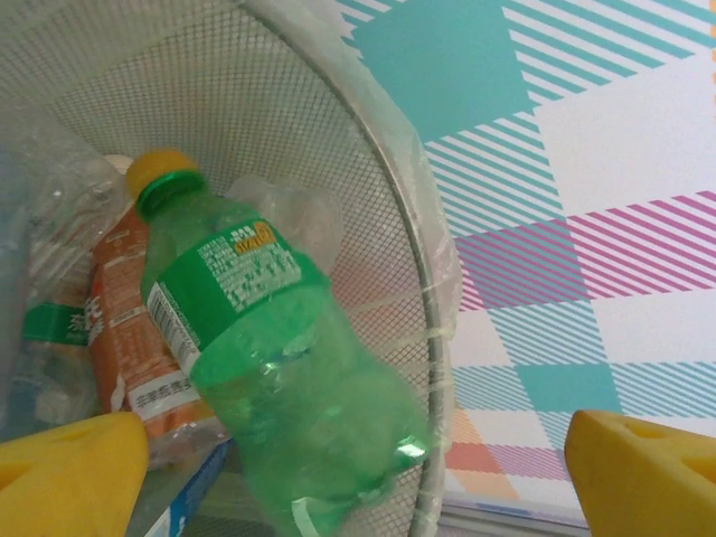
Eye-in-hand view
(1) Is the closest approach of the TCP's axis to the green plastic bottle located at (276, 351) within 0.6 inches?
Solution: No.
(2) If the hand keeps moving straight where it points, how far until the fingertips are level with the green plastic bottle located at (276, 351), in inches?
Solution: Something like 2.2 inches.
